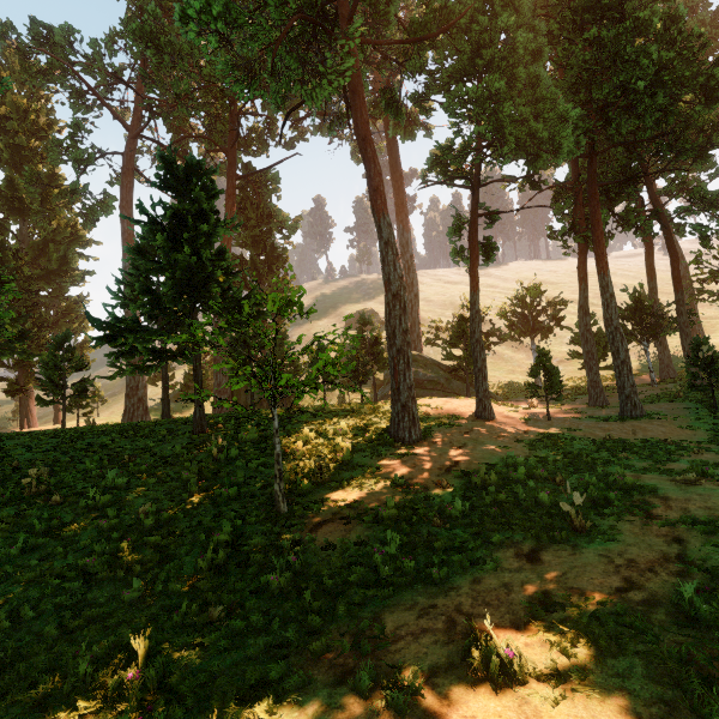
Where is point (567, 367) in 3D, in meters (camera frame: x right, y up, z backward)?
(20.25, -0.75, -37.93)

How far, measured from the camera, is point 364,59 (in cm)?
1484

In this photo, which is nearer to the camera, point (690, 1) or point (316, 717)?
point (316, 717)

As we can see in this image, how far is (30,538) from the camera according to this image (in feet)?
26.0

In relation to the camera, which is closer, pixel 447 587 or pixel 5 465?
pixel 447 587

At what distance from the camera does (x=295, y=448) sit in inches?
490

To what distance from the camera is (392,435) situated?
47.9 ft

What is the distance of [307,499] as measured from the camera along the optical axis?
32.4 ft

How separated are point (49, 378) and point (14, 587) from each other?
66.8 ft

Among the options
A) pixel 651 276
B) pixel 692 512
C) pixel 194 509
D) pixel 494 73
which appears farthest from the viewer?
pixel 651 276

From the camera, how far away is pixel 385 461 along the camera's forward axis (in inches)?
483

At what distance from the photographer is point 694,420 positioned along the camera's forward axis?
1802cm

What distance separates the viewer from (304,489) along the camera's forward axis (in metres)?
10.3

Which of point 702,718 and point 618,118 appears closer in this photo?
point 702,718

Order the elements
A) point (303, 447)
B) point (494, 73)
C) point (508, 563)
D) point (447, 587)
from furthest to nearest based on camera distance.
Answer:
point (494, 73) > point (303, 447) > point (508, 563) > point (447, 587)

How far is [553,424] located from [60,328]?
4742cm

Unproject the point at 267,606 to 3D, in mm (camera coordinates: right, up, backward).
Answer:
(-1440, -3865, -6035)

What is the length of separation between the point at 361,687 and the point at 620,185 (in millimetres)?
27761

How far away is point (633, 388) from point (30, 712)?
23.6 m

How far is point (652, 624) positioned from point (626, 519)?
144 inches

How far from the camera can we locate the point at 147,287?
50.1 ft

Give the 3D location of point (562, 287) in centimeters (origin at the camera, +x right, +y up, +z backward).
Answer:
(3557, 1275, -6792)

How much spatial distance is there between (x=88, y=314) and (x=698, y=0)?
162ft
